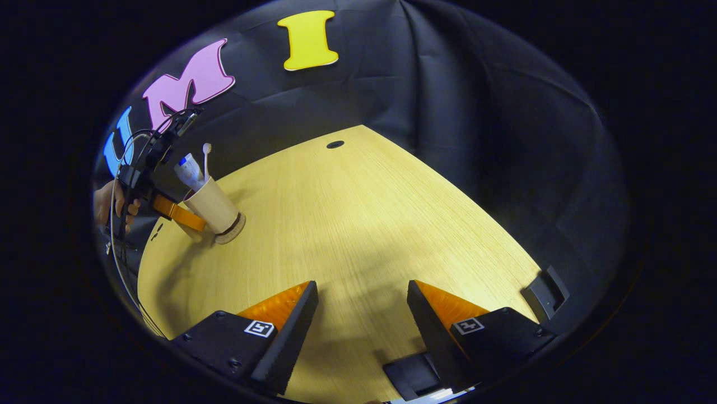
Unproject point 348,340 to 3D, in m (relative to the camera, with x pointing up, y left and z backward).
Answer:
(-0.160, 0.012, -0.139)

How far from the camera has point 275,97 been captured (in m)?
0.419

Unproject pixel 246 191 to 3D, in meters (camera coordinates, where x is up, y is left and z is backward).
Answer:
(0.049, 0.308, -0.423)

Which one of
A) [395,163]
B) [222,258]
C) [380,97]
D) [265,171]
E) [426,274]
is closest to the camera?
[426,274]

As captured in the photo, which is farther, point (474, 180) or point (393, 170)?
point (474, 180)

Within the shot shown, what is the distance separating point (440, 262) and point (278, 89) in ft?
2.077

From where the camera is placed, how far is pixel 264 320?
0.250ft

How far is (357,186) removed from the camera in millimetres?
337

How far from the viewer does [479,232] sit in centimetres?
20.5

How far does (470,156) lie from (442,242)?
1.263ft

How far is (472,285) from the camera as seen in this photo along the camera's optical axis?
0.156 m

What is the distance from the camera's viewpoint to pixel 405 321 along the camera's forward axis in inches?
5.82

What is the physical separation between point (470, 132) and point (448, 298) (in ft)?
1.635

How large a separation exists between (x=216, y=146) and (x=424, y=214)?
0.669 meters

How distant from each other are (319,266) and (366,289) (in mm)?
74

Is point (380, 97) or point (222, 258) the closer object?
point (222, 258)

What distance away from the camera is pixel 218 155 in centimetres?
47.4

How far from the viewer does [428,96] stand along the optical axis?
0.440 meters

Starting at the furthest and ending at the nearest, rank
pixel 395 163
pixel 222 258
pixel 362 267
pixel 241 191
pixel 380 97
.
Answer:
1. pixel 380 97
2. pixel 241 191
3. pixel 395 163
4. pixel 222 258
5. pixel 362 267

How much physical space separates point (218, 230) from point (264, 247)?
0.129 metres

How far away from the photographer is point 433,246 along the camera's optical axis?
0.209 meters

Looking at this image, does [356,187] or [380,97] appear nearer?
[356,187]

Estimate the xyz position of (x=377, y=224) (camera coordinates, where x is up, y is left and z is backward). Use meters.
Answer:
(-0.028, -0.026, -0.259)
